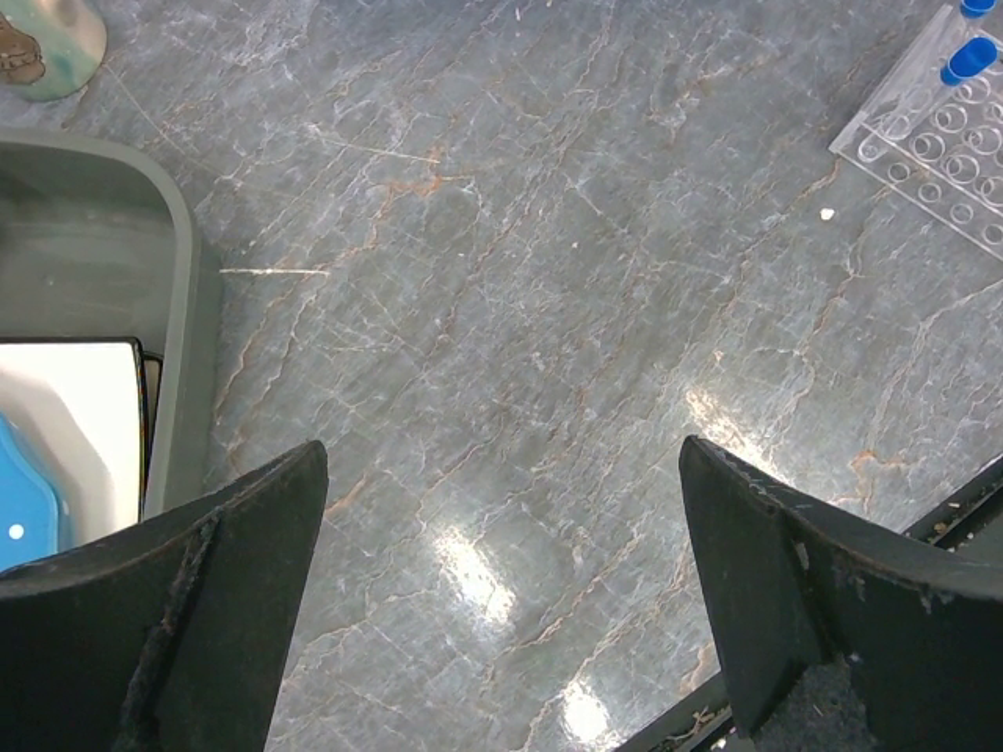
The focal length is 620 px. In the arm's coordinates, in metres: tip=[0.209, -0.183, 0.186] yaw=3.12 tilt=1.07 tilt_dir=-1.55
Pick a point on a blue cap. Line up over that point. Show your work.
Blue cap: pixel (977, 55)
Spot straight below the gripper: (536, 478)
Error right in the image ~ 0.185 m
Error up in the image ~ 0.164 m
Image right, in the arm's axes = (cos(yaw), sin(yaw)) = (cos(3.12), sin(3.12)) = (-1.000, 0.022)
Image up, in the arm's axes = (-sin(yaw), cos(yaw)) = (-0.022, -1.000)
Move = error right * image right + error up * image up = 0.185 * (-1.000, 0.022) + 0.164 * (-0.022, -1.000) = (-0.189, -0.160) m
Goal = tip + move = (0.209, -0.183) + (-0.189, -0.160) = (0.020, -0.343) m
Distance to move = sqrt((-0.189)**2 + (-0.160)**2) = 0.248 m
Lined up before moving (within 0.02 m)? 0.248 >= 0.02, so no
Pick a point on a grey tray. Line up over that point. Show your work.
Grey tray: pixel (102, 254)
Spot straight below the gripper: (536, 478)
Error right in the image ~ -0.251 m
Error up in the image ~ 0.130 m
Image right, in the arm's axes = (cos(yaw), sin(yaw)) = (cos(3.12), sin(3.12)) = (-1.000, 0.022)
Image up, in the arm's axes = (-sin(yaw), cos(yaw)) = (-0.022, -1.000)
Move = error right * image right + error up * image up = -0.251 * (-1.000, 0.022) + 0.130 * (-0.022, -1.000) = (0.248, -0.136) m
Goal = tip + move = (0.209, -0.183) + (0.248, -0.136) = (0.457, -0.319) m
Distance to move = sqrt(0.248**2 + (-0.136)**2) = 0.283 m
Lined up before moving (within 0.02 m)? 0.283 >= 0.02, so no
